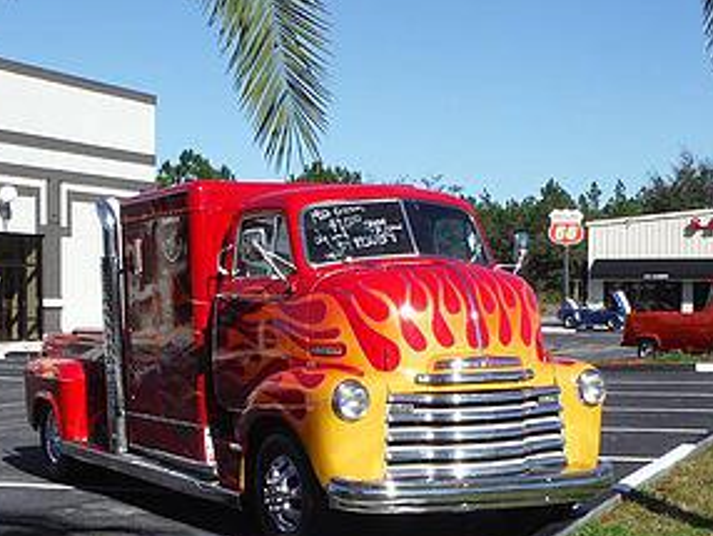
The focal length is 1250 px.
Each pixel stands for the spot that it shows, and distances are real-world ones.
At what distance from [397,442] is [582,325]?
50.1m

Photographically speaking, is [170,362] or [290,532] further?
[170,362]

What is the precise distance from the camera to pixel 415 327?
26.2ft

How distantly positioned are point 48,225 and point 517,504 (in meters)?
31.9

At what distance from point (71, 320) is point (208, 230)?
31185 millimetres

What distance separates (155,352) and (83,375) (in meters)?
1.74

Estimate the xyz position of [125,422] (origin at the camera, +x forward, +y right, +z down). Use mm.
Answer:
(10262, -1908, 1278)

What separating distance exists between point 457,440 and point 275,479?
1.30 meters

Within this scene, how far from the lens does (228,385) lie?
8.92 m

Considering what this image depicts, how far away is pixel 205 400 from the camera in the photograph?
9.25m

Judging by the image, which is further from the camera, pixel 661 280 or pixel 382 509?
pixel 661 280

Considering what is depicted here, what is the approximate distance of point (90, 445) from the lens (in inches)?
429

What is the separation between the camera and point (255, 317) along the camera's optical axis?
343 inches

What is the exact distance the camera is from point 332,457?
7712 millimetres

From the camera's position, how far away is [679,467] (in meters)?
11.6

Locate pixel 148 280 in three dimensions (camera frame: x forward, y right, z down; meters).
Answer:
(10.02, -1.67, 0.10)

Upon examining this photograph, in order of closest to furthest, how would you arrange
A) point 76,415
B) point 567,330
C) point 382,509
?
point 382,509
point 76,415
point 567,330

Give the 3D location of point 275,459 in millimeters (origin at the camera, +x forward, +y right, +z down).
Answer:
(8346, -545, 1290)

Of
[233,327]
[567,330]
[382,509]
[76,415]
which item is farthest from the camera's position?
[567,330]

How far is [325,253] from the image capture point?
8.81m

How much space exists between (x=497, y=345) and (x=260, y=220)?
2.05 meters

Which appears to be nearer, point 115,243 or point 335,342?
point 335,342

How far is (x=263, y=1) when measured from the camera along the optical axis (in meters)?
5.63
